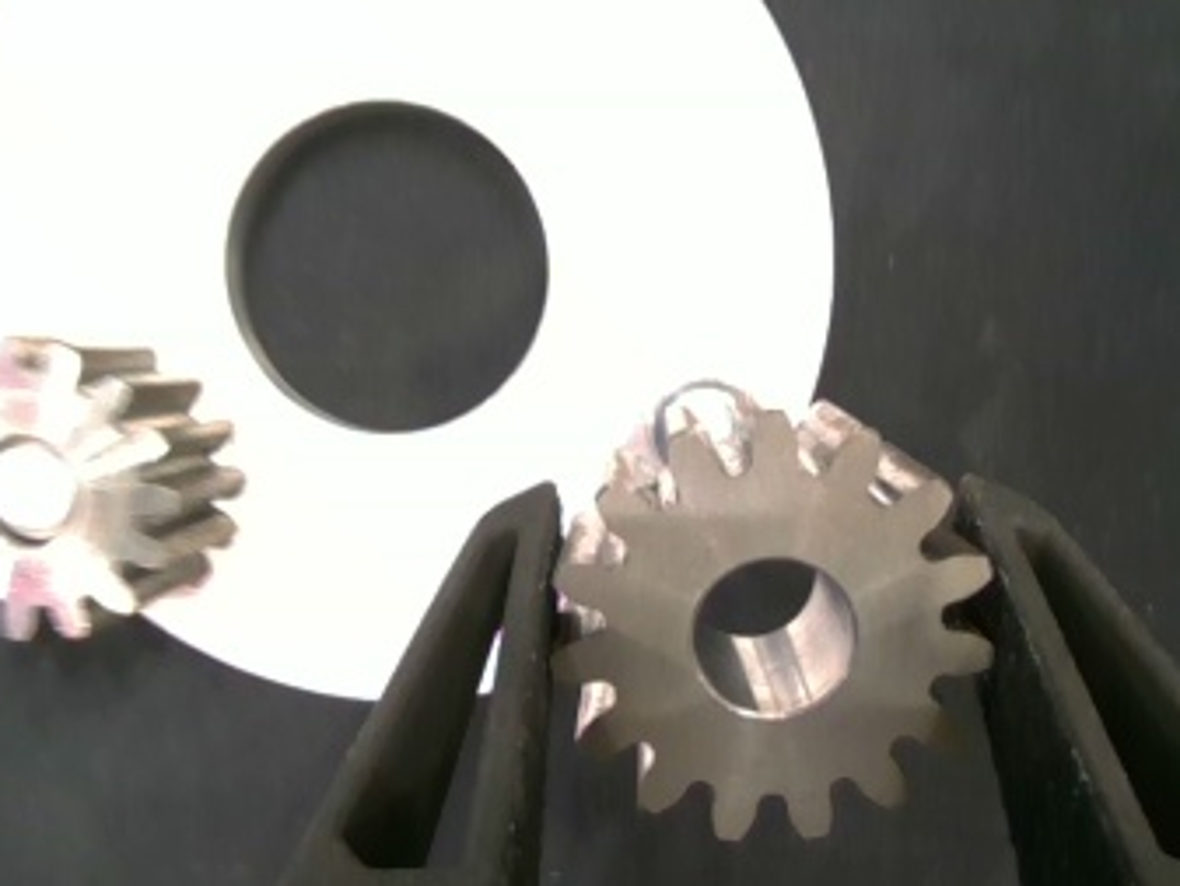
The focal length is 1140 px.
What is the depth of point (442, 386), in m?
0.181
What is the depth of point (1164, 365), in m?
0.180
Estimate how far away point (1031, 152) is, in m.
0.174
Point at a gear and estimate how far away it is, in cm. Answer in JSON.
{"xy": [54, 467], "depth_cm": 15.0}
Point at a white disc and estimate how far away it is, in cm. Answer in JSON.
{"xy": [155, 50], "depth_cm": 16.6}
